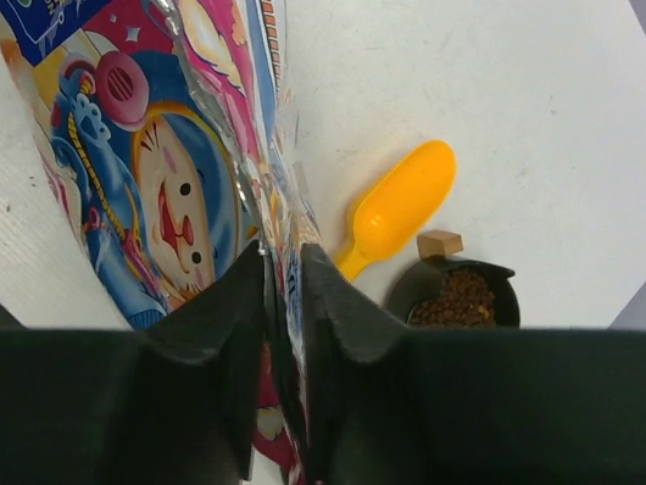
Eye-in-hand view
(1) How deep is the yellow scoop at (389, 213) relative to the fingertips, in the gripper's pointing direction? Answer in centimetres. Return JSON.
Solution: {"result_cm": 17.5}
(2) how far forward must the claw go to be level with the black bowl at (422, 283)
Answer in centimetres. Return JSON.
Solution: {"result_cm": 13.3}
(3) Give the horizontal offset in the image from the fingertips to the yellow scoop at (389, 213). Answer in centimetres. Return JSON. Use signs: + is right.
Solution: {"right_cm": 8.7}
